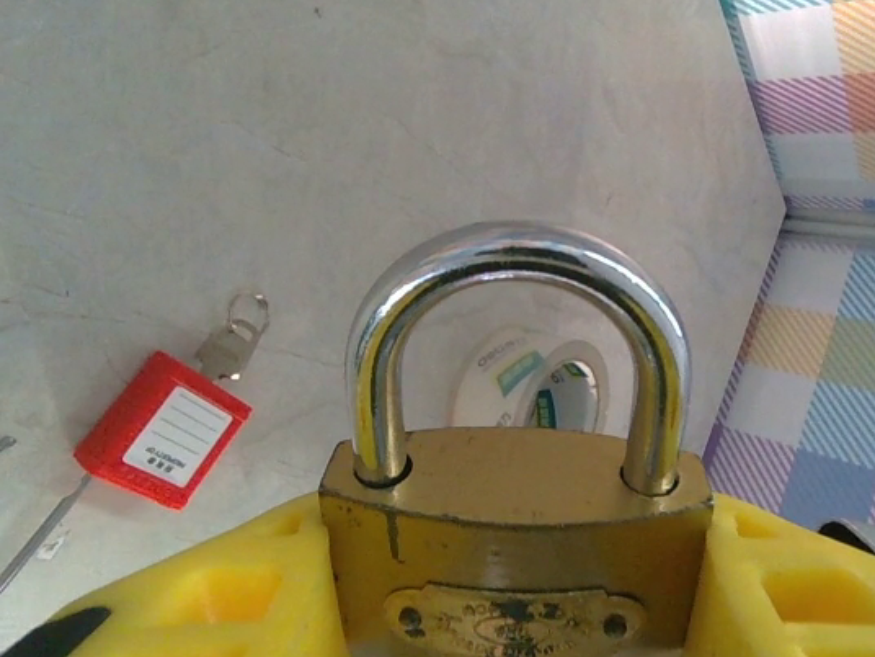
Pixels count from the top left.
<question>As the image shows it, is the red tag left or right of the white tape roll?</question>
<answer>Left.</answer>
<question>If you use the brass padlock as a reference, is the red tag on the left or the right in the photo?</question>
<answer>Left.</answer>
<question>The steel shackle doesn't move. Which way, right or left, does the red tag need to travel in the image to reach it?</question>
<answer>Right.</answer>
<question>Quick one: is the red tag closer to the lens than the white tape roll, or farther?</question>
<answer>Closer.</answer>
<question>To place the brass padlock at the steel shackle, would a person move it down or up in the picture?</question>
<answer>Up.</answer>
<question>Based on the image, is the red tag less than 0.03 m across? Return a boolean.</question>
<answer>False</answer>
<question>From the camera's point of view, does the brass padlock need to move closer or farther to get to the white tape roll?</question>
<answer>Farther.</answer>
<question>On the screen, to get to the white tape roll, which vertical direction does the steel shackle need to take?</question>
<answer>Down.</answer>
